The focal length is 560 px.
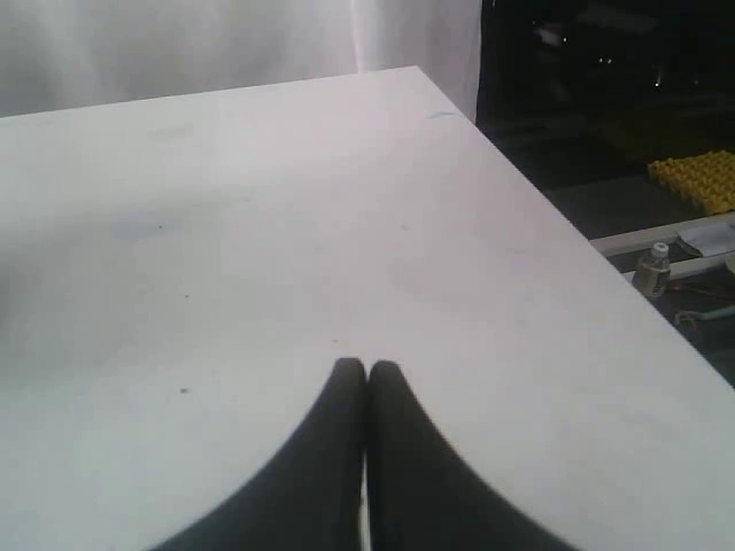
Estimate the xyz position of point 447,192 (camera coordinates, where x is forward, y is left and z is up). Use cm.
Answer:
(47.6, -6.9, 4.9)

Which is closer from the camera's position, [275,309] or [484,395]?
[484,395]

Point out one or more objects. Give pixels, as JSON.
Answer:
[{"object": "yellow block", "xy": [695, 177]}]

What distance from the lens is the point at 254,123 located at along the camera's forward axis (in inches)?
24.63

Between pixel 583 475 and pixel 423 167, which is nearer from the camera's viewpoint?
pixel 583 475

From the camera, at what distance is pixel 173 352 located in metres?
0.35

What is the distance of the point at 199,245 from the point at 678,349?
33.2 cm

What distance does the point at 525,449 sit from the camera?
0.27m

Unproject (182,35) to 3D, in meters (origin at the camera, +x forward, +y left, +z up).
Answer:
(0.715, 0.230, 0.271)

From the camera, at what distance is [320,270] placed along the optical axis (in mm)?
401

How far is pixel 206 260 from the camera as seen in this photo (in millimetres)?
422

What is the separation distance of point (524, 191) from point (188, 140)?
1.154 feet

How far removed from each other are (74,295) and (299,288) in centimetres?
15.9

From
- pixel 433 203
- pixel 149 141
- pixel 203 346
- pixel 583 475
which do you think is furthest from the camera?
pixel 149 141

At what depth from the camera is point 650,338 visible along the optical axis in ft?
1.07

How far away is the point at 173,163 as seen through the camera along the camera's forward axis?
0.56 metres

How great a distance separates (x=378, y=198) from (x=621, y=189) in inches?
57.05

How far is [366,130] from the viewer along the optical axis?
589 millimetres
